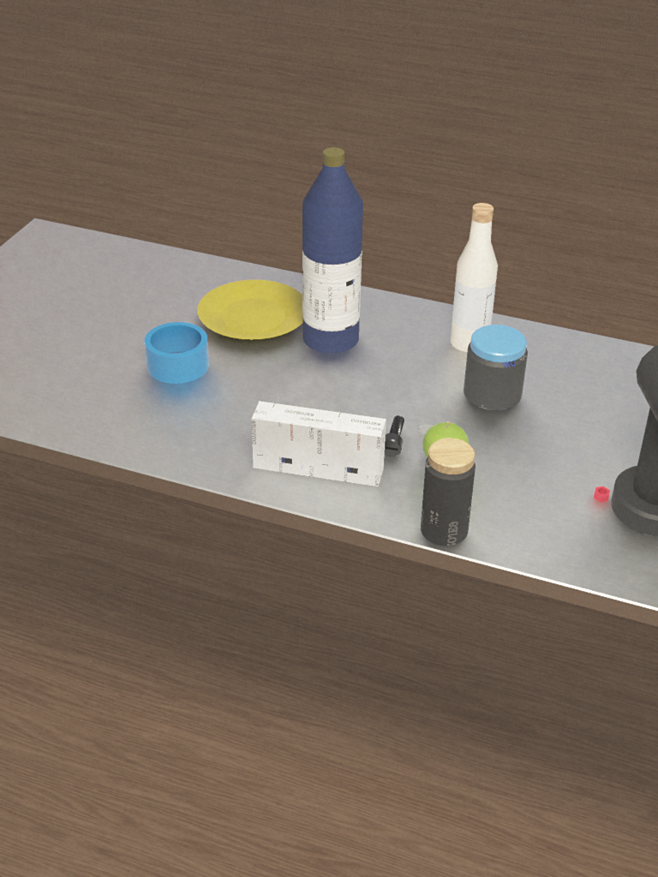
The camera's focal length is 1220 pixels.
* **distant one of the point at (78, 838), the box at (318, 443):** the point at (78, 838)
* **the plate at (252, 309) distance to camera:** 6 ft
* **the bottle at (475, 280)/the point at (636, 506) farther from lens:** the bottle at (475, 280)
